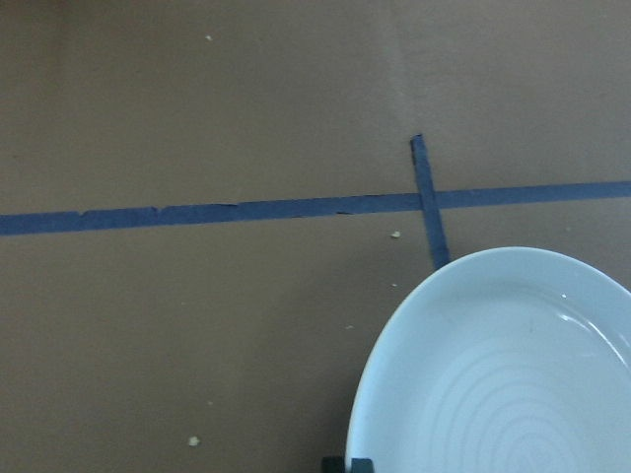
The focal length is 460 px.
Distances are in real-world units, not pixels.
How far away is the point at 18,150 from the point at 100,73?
56 mm

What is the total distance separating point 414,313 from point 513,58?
0.197m

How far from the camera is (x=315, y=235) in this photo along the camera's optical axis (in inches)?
8.89

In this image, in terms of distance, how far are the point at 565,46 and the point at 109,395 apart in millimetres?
335

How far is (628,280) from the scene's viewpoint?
25.0 centimetres

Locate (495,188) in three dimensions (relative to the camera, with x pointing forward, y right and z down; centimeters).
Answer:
(25.4, 10.0, -2.8)

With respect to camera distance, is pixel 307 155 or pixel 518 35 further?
pixel 518 35

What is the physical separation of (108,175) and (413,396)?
170 mm

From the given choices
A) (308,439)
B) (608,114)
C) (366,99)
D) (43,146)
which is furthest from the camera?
(608,114)

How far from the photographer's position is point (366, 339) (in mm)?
211

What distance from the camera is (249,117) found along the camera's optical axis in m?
0.242

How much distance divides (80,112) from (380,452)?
208mm

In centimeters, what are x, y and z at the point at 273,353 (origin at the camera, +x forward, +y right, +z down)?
(20.2, -1.9, 5.1)

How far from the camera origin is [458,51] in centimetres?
28.4

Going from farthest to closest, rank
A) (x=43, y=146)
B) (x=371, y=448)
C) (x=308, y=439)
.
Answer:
(x=43, y=146) > (x=308, y=439) > (x=371, y=448)

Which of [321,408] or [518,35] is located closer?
[321,408]

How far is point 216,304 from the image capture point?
206 millimetres

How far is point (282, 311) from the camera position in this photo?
0.210 metres

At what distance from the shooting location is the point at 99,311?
0.646ft

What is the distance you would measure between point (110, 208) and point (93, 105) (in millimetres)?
57

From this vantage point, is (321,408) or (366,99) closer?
(321,408)

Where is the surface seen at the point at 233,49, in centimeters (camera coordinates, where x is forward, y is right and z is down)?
(25.5, -4.6, -10.5)

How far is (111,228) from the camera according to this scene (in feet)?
0.689
